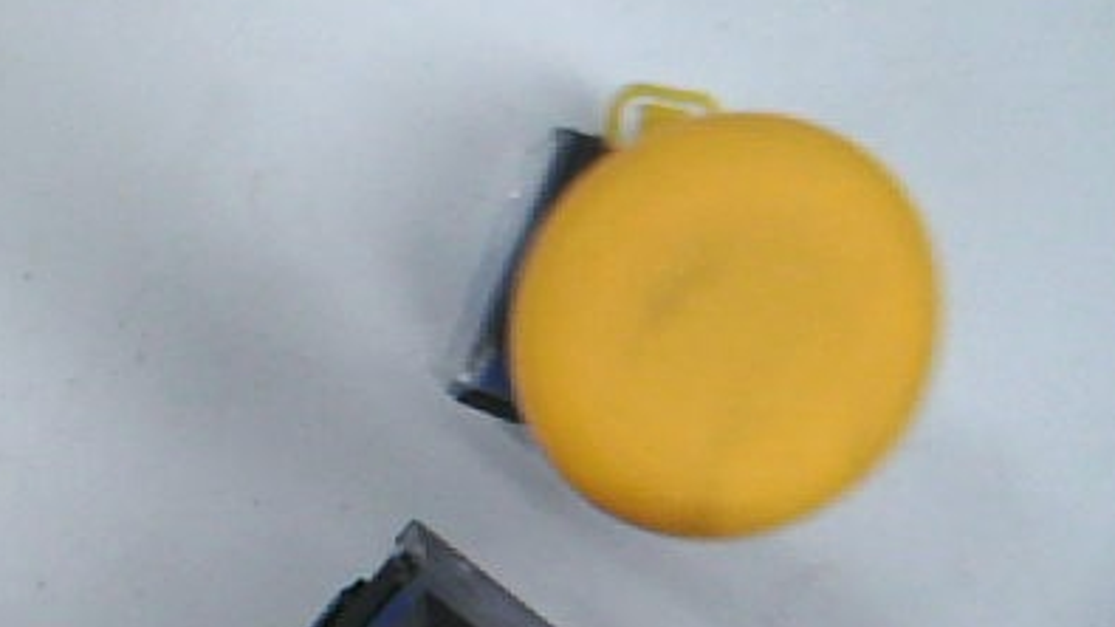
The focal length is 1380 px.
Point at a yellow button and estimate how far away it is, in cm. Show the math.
Pixel: (726, 289)
Endpoints: (512, 324), (935, 324)
Span in pixels = 935 - 512 = 423 px
Real span ≈ 3.6 cm
Depth = focal length × real span / span in pixels = 1380 × 3.6 / 423 = 11.7 cm
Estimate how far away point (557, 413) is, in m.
0.118
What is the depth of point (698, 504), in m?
0.119
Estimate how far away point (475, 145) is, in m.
0.187
